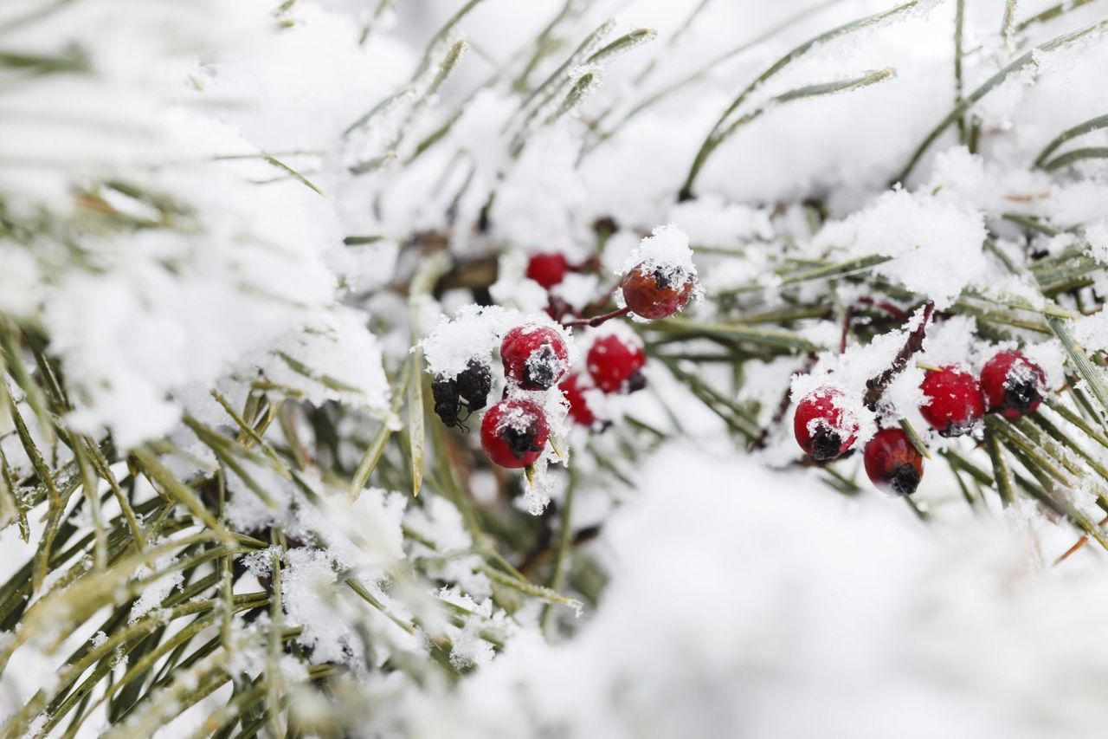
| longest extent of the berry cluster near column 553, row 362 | 4 cm |
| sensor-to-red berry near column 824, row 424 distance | 14 cm |
